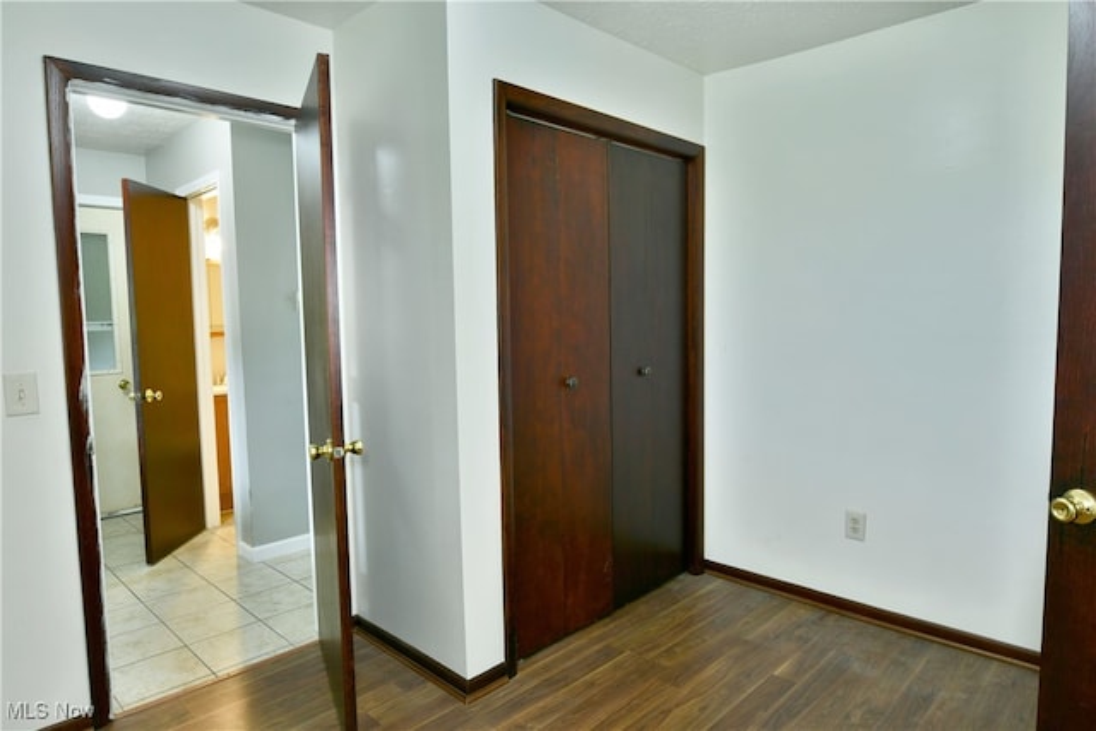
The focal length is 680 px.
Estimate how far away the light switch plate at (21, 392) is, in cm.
193.0
